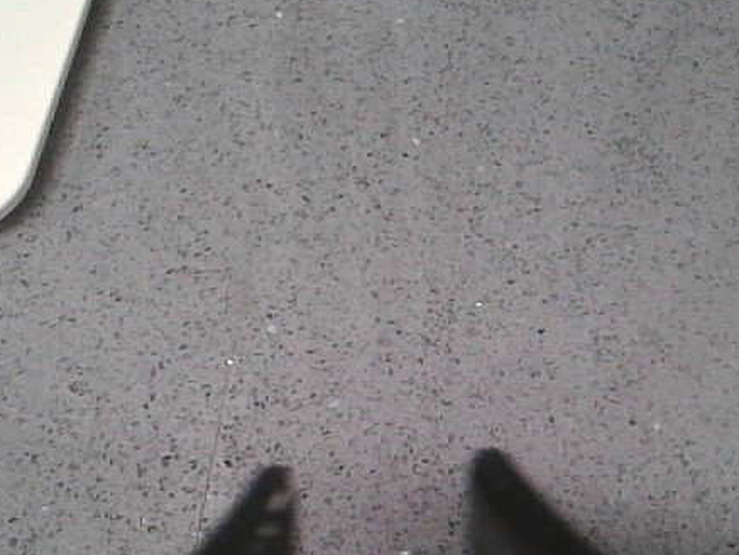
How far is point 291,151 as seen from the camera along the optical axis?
36.8 cm

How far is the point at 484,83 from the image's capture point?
0.391m

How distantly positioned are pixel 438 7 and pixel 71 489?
0.277 m

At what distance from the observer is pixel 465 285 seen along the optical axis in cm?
33.8

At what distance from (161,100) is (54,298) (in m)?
0.105

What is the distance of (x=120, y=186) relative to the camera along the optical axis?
356 millimetres

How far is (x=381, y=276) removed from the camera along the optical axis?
1.112ft

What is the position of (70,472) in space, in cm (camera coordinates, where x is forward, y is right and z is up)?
(29.7, -10.6, -6.9)

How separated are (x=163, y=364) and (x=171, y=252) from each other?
0.161 ft

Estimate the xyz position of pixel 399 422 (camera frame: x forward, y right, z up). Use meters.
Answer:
(0.309, 0.011, -0.054)

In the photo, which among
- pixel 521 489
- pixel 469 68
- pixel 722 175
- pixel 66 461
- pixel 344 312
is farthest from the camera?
pixel 469 68

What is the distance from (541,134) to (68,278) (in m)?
0.212

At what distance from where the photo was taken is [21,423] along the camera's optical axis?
305 millimetres

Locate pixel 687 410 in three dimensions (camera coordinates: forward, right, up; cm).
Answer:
(31.5, 12.0, -5.0)

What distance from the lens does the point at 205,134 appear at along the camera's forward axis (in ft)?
1.217

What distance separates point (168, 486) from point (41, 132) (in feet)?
0.528

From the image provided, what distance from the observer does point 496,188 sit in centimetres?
36.2

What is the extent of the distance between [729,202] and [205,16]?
0.256 m

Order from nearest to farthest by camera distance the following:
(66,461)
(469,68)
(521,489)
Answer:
1. (521,489)
2. (66,461)
3. (469,68)

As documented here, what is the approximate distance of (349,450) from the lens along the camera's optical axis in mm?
303

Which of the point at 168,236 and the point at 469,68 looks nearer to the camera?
the point at 168,236

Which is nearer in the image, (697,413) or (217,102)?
(697,413)

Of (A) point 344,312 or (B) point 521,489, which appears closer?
(B) point 521,489
